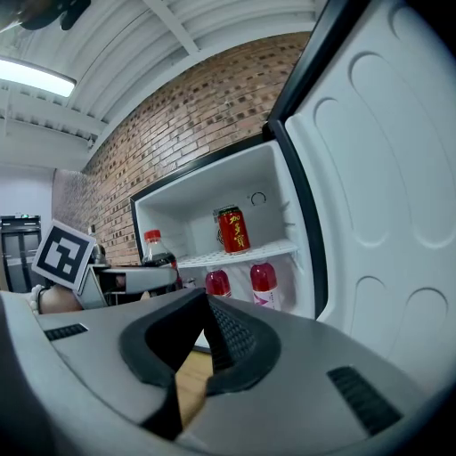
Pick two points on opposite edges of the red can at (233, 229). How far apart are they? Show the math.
Physical size ≈ 5.8 cm
Opposite edges: (221, 233), (244, 226)
Size in pixels = √((244 - 221)² + (233 - 226)²) = 24 px
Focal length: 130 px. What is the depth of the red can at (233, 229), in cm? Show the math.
Distance from the camera = focal length · physical size / size in pixels = 130 · 5.8 / 24 = 31.4 cm
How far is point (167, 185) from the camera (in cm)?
30.0
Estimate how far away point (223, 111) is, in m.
0.63
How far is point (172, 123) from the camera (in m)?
0.78
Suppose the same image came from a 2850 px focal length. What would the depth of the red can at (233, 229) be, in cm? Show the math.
Distance from the camera = focal length · physical size / size in pixels = 2850 · 5.8 / 24 = 688.8 cm
